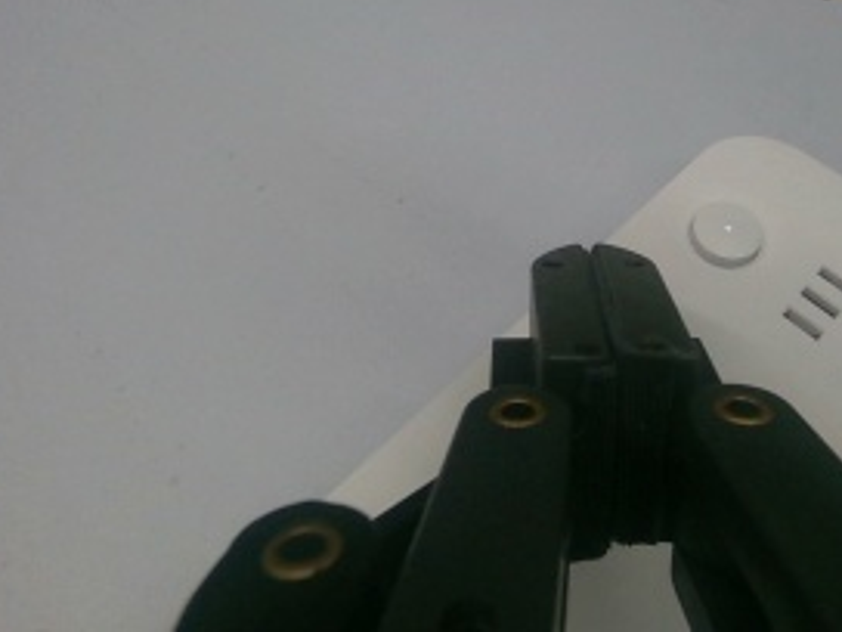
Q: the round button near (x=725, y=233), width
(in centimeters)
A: 1.4
